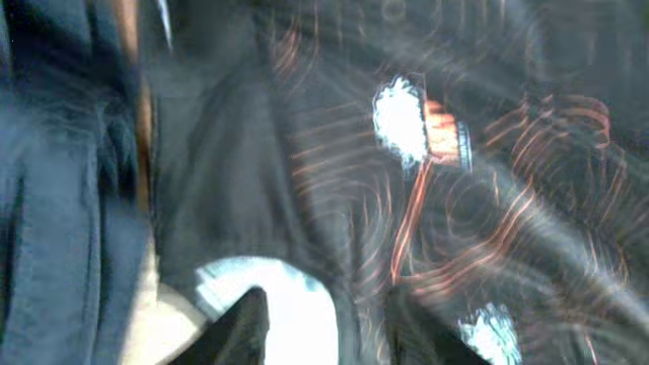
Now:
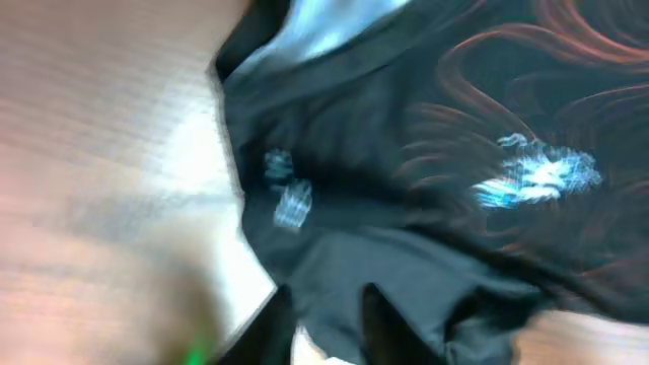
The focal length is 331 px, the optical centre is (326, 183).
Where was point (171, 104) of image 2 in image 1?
out of view
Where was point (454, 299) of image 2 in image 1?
out of view
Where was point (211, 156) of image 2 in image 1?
out of view
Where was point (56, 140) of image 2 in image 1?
out of view
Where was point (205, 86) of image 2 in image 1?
out of view
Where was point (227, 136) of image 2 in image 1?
out of view
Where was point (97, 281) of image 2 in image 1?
out of view
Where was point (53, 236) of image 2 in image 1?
out of view
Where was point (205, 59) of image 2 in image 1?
out of view
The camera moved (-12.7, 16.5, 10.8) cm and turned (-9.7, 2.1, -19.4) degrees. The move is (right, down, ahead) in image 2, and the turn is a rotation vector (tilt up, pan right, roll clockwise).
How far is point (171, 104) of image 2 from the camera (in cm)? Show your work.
In image 1: out of view, so can't triangulate
Depth ≈ 15.6 cm
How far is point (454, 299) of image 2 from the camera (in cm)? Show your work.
In image 1: out of view, so can't triangulate
Depth ≈ 24.9 cm
